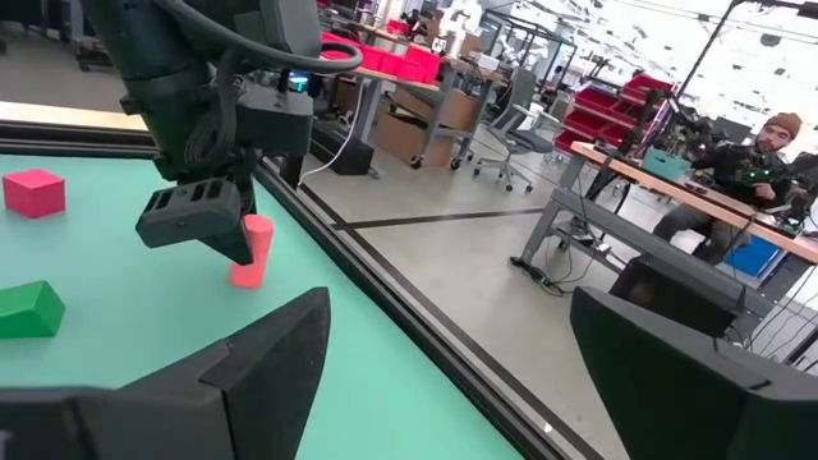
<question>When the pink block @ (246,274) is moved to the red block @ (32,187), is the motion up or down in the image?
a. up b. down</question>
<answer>a.</answer>
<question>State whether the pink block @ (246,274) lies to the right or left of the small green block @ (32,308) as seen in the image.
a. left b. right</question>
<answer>b.</answer>
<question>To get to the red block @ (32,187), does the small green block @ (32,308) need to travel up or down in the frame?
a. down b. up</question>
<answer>b.</answer>
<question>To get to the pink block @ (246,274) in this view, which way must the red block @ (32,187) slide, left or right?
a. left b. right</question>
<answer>b.</answer>
